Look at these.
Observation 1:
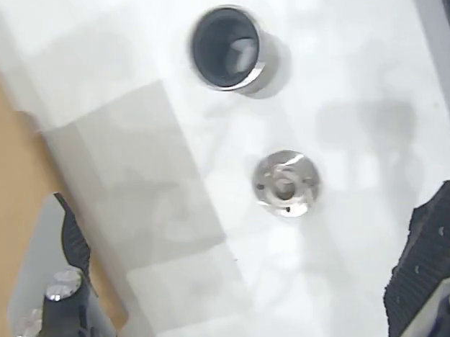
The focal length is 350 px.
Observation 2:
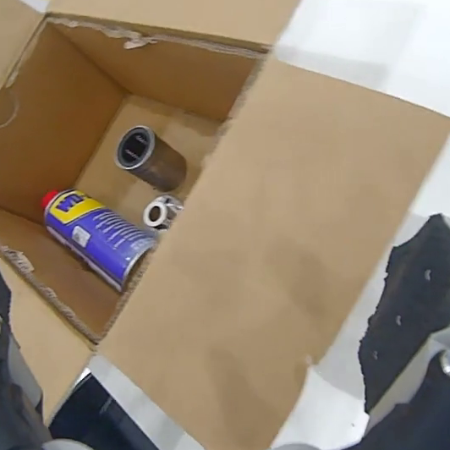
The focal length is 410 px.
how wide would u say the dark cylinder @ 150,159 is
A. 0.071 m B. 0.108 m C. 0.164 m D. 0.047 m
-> D
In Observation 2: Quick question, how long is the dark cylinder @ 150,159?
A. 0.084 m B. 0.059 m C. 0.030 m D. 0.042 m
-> A
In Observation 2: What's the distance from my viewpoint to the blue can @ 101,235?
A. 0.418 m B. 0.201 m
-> A
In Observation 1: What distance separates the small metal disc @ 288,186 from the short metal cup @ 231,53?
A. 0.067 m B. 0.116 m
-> B
